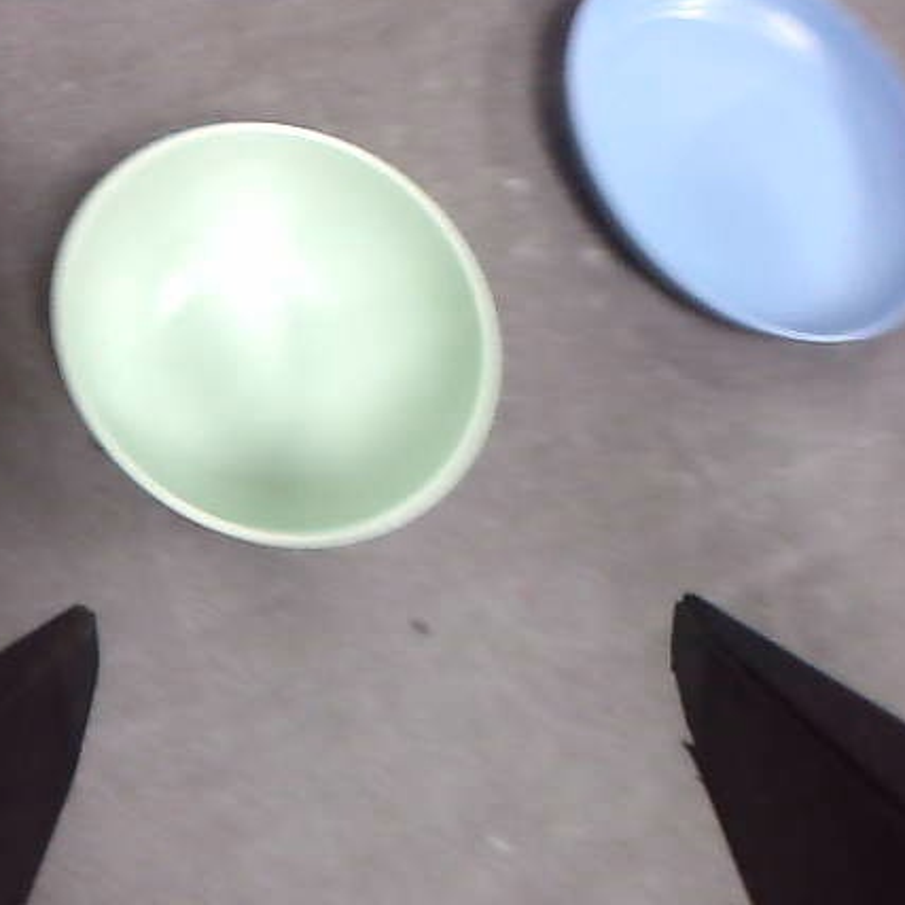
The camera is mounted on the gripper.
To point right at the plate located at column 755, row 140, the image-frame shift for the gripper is up.
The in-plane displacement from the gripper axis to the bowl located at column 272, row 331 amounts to 43 mm to the left and 29 mm down.
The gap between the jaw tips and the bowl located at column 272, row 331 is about 236 mm.
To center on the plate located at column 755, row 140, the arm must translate right.
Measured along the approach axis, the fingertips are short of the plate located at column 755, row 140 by 368 mm.
